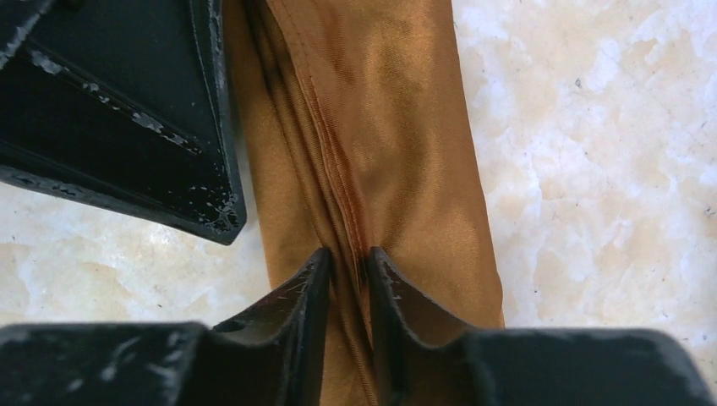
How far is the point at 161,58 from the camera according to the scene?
3.48 inches

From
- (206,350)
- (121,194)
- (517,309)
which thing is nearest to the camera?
(206,350)

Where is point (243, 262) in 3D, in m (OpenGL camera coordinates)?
(-0.047, -0.023, -0.149)

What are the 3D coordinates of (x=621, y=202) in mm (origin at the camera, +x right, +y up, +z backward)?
(128, 1, -177)

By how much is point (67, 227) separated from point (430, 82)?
0.498ft

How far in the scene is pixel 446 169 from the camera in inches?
5.97

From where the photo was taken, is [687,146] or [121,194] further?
[687,146]

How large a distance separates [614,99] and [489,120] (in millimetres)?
65

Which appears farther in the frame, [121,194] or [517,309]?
[517,309]

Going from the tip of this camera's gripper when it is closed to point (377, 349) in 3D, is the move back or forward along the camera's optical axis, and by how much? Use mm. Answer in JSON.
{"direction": "back", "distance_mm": 34}

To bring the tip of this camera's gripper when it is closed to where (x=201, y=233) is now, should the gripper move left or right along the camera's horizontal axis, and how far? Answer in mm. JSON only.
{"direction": "left", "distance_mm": 46}

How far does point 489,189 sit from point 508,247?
0.028 m

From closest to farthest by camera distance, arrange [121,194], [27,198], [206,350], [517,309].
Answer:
[206,350] < [121,194] < [27,198] < [517,309]

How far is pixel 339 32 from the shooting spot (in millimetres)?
146

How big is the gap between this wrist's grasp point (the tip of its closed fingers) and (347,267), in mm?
5

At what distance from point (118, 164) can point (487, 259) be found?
0.139 metres

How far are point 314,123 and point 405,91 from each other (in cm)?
4.0

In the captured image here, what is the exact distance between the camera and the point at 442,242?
6.04 inches

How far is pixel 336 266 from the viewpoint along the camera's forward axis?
15.0 cm

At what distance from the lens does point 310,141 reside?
0.479 feet

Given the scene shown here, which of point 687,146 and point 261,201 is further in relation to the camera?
point 687,146

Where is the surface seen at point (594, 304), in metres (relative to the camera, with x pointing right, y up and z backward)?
(0.117, -0.049, -0.179)

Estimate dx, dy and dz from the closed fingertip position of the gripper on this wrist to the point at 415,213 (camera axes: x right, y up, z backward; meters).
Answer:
(0.027, 0.017, -0.003)

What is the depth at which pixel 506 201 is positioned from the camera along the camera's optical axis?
16.6cm

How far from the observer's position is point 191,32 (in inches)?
3.59

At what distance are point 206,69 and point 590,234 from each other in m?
0.179

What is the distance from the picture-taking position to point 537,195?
6.65 inches
